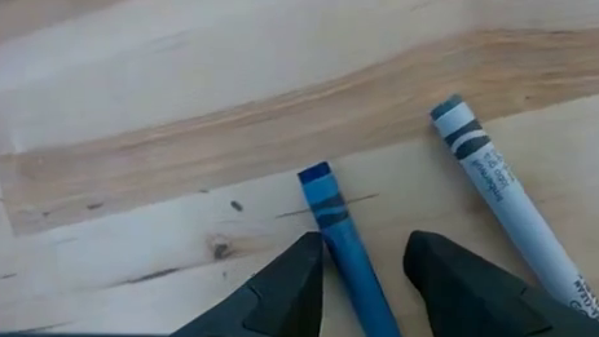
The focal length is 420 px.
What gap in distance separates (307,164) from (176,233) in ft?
0.130

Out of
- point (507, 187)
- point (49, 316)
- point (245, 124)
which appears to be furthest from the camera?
point (49, 316)

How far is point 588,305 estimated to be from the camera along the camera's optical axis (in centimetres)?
8.0

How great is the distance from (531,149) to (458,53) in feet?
0.086

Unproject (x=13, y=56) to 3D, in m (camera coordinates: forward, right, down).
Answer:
(0.122, -0.077, -0.031)

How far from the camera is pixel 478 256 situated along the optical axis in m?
0.085

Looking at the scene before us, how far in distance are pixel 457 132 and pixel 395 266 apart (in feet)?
0.113

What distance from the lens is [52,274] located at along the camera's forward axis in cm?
12.4

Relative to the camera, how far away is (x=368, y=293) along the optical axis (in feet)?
0.305

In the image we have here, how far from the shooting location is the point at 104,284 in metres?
0.119

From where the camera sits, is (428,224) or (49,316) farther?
(49,316)

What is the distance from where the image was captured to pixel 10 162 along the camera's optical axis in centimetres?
12.5

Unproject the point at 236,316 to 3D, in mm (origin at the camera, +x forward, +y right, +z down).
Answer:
(63, -9, 22)

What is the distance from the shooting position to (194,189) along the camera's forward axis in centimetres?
11.0

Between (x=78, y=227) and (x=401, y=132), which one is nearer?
(x=401, y=132)

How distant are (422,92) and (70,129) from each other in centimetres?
9.3

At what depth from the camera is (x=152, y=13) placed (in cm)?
11.0

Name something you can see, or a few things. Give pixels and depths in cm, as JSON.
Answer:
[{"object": "blue crayon", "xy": [357, 274], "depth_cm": 9.3}, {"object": "grey crayon", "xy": [512, 209], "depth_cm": 8.4}]
